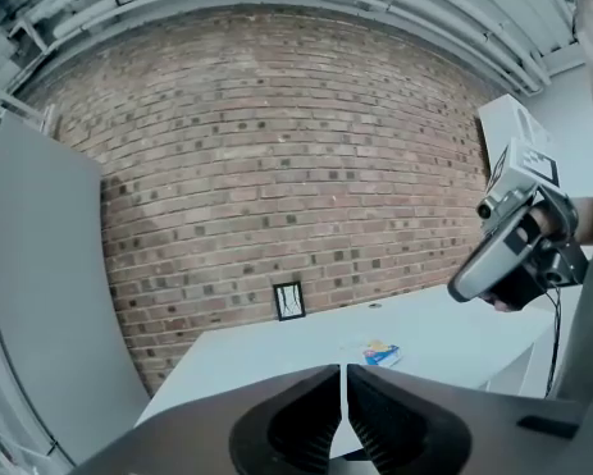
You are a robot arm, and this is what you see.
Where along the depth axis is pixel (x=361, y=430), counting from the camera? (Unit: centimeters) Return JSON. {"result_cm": 6.9}
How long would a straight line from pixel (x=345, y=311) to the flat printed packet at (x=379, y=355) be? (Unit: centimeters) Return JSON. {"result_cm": 38.1}
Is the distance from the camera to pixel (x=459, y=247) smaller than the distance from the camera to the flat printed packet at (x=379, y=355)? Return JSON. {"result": false}
